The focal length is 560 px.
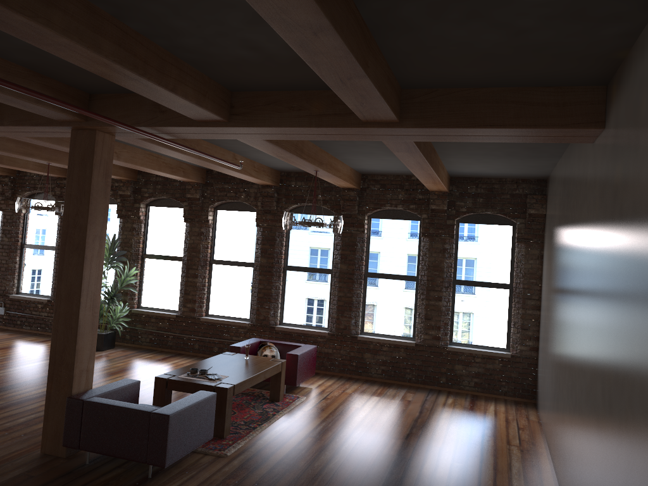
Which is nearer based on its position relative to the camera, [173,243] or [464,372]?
[464,372]

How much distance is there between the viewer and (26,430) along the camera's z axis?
582 centimetres

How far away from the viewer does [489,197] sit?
883cm

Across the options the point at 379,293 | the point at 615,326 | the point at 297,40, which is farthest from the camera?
the point at 379,293

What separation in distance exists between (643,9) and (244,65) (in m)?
2.52

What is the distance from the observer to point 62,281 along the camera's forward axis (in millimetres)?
5334

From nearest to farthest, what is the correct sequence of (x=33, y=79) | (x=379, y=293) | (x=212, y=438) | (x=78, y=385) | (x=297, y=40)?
(x=297, y=40) < (x=33, y=79) < (x=78, y=385) < (x=212, y=438) < (x=379, y=293)

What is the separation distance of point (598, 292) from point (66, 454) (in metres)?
4.78

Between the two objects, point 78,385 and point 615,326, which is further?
point 78,385

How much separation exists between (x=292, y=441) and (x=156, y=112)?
3.70m

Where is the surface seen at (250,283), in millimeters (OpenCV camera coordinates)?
(-1332, 1195, 10132)

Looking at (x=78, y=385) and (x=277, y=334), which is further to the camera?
(x=277, y=334)

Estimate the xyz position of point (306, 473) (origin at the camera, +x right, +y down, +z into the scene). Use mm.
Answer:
(-162, 2394, 5230)

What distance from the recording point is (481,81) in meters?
4.05

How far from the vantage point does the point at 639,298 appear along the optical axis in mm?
2768

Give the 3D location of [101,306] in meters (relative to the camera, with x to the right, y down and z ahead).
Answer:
(-4.10, 1.65, 10.34)

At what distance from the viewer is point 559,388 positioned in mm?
5691

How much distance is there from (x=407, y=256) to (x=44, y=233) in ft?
24.7

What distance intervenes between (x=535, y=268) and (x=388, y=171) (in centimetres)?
270

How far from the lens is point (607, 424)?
131 inches

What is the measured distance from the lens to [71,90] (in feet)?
16.5

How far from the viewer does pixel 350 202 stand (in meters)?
9.28

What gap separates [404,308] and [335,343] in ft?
4.30
